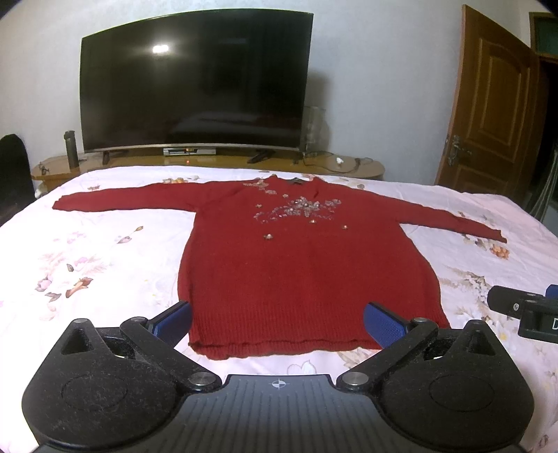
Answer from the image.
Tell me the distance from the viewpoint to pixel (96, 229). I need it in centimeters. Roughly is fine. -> Pixel (96, 229) sits about 46 centimeters away.
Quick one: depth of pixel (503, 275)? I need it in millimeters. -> 428 millimeters or so.
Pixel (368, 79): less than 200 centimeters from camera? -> Yes
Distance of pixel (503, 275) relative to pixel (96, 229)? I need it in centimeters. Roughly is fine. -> Roughly 90 centimeters.
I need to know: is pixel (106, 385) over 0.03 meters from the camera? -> Yes
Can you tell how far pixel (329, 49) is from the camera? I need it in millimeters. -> Maybe 1147 millimeters.
